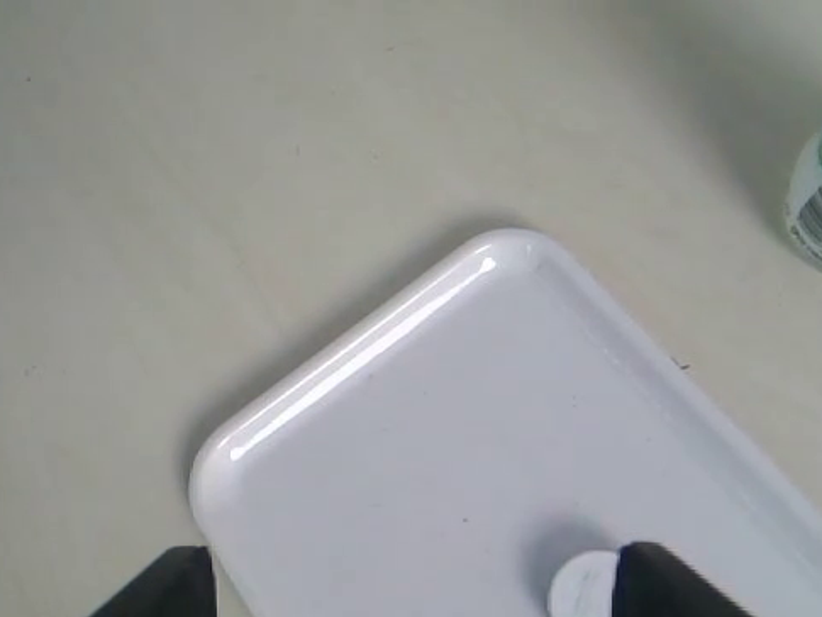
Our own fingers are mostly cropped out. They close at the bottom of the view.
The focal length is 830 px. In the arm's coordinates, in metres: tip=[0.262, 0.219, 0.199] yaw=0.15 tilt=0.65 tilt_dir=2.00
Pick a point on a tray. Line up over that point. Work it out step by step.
Tray: pixel (394, 507)
Where the gripper would land: (516, 605)
Gap right in the picture: about -0.051 m
Gap up in the picture: about 0.039 m
Picture right, in the arm's axes = (cos(yaw), sin(yaw)) = (cos(0.15), sin(0.15)) = (0.989, 0.149)
Picture up, in the arm's axes = (-sin(yaw), cos(yaw)) = (-0.149, 0.989)
Move = gap right * picture right + gap up * picture up = -0.051 * (0.989, 0.149) + 0.039 * (-0.149, 0.989) = (-0.056, 0.031) m
Goal = tip + move = (0.262, 0.219) + (-0.056, 0.031) = (0.206, 0.250) m
Distance to move = sqrt((-0.056)^2 + 0.031^2) = 0.064 m
Lined up before moving (within 0.02 m)? 0.064 >= 0.02, so no
